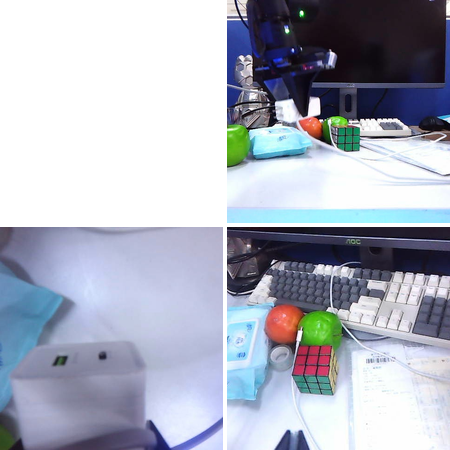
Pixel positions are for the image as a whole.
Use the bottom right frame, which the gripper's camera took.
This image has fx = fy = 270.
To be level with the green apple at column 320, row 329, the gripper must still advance thirty-two centimetres.
